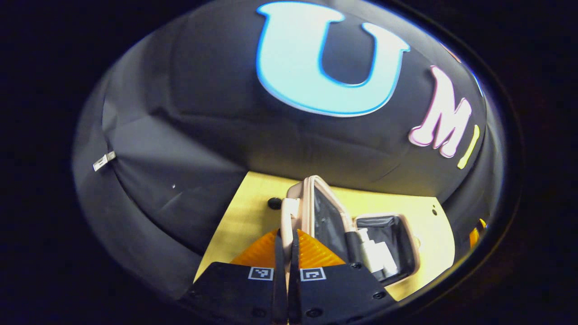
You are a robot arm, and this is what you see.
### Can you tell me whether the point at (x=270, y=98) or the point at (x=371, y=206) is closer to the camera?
point at (x=270, y=98)

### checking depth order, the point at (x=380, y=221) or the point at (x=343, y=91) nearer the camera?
point at (x=343, y=91)

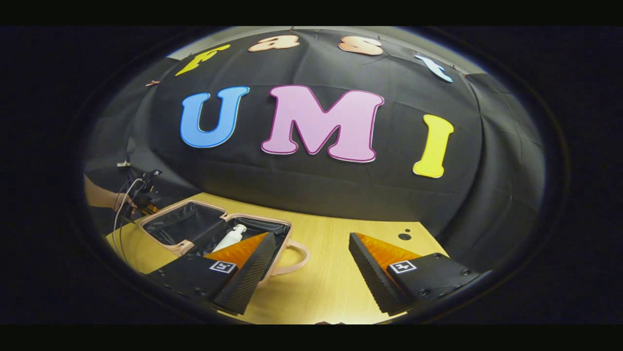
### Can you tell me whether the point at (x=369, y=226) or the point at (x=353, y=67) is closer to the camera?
point at (x=353, y=67)

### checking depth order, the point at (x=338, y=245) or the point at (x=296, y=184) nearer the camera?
point at (x=338, y=245)

